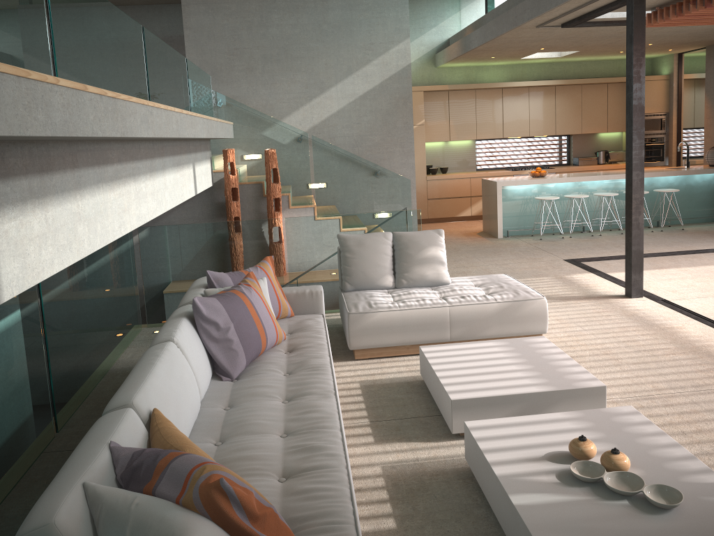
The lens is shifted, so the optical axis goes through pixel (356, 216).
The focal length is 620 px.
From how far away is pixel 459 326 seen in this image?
15.6ft

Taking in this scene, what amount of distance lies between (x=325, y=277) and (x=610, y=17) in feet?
15.1

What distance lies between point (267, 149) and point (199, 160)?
1126 millimetres

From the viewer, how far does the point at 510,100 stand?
11.8 metres

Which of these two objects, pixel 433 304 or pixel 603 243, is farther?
pixel 603 243

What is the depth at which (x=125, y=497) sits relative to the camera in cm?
177

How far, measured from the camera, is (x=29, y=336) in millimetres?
3508

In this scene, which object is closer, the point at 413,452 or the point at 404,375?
the point at 413,452

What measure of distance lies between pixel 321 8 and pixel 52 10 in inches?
270

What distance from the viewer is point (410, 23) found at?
1182 cm

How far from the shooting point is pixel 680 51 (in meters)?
11.3

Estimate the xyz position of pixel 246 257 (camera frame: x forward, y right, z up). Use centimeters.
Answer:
(594, -107, -40)

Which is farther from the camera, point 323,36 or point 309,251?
point 323,36

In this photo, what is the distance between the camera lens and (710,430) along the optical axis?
3434mm

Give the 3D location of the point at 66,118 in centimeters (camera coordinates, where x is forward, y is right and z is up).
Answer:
(212, -100, 34)

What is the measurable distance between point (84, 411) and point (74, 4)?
2.65m

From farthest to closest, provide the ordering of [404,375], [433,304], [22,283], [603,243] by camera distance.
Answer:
[603,243] → [433,304] → [404,375] → [22,283]

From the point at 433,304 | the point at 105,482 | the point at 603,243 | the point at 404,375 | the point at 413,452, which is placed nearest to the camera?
the point at 105,482

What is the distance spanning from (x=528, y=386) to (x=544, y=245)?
577 centimetres

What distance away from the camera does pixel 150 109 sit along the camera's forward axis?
3358 millimetres

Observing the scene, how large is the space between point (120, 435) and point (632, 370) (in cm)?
352

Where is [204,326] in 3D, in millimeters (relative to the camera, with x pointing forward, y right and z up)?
(3524, -871, -629)

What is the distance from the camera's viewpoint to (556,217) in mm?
9557
